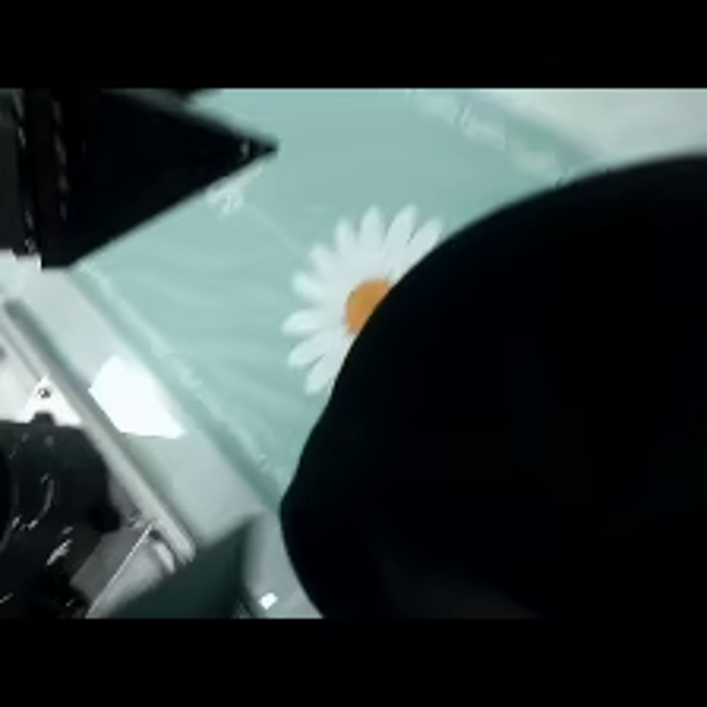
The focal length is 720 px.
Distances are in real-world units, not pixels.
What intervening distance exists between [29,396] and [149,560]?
15.0cm

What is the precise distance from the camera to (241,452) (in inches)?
16.95

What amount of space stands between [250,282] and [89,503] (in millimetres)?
166

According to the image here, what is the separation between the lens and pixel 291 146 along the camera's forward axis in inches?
17.15

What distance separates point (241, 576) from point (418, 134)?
304 millimetres

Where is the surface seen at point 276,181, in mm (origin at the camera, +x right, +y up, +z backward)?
(-19, 128, -439)

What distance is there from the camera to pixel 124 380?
1.601 ft

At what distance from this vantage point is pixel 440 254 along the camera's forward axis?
0.364 metres

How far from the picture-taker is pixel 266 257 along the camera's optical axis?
436 mm

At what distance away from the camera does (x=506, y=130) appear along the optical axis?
36.4cm

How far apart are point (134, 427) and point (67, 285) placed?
132 mm

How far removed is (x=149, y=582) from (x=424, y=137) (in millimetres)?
305

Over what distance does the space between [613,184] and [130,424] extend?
0.318 metres

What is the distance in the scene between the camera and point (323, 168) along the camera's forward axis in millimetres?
421

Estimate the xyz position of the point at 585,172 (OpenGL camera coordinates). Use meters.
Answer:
(0.130, 0.103, -0.339)

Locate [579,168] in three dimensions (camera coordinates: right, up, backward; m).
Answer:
(0.128, 0.105, -0.340)

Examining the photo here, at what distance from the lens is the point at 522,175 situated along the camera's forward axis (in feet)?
1.164

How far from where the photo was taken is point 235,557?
0.526 ft
